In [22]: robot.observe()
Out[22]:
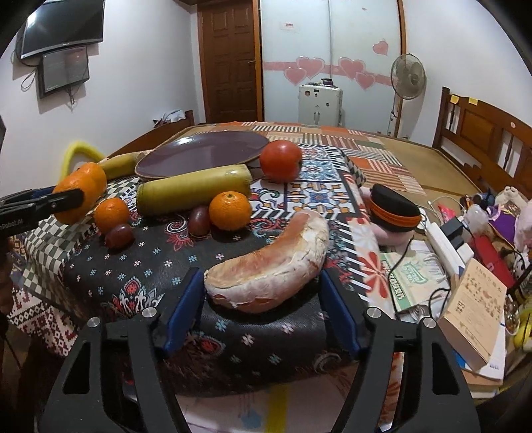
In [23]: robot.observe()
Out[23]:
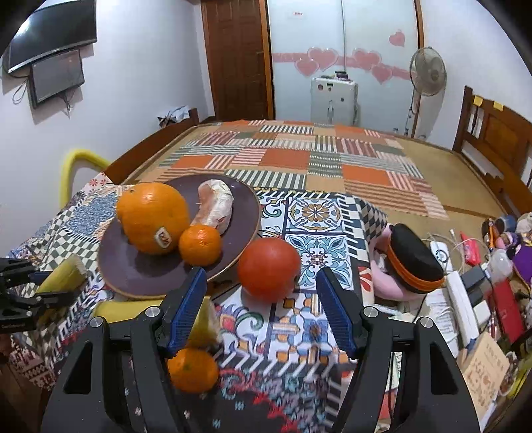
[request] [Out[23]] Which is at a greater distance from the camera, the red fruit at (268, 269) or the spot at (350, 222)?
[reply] The spot at (350, 222).
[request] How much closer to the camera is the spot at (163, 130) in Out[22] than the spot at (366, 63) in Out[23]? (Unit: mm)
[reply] 222 mm.
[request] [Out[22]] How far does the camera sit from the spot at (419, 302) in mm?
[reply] 248 mm.
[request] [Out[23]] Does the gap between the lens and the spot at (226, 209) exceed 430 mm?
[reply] Nope.
